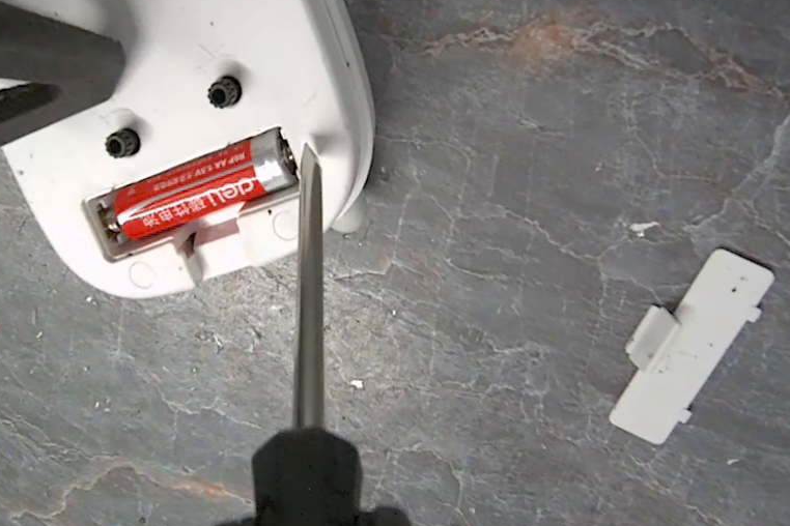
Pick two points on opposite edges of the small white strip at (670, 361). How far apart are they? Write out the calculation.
Real span ≈ 5.7 cm
Endpoints: (625, 429), (742, 257)
Apparent span = √((742 - 625)² + (429 - 257)²) = 208 px
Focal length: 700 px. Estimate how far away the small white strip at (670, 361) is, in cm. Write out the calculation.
Distance from the camera = focal length · real span / apparent span = 700 · 5.7 / 208 = 19.2 cm
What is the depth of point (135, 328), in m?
0.233
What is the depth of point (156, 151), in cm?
17.7
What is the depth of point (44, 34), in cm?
14.3
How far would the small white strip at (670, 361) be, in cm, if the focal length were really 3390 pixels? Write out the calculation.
Distance from the camera = focal length · real span / apparent span = 3390 · 5.7 / 208 = 92.9 cm
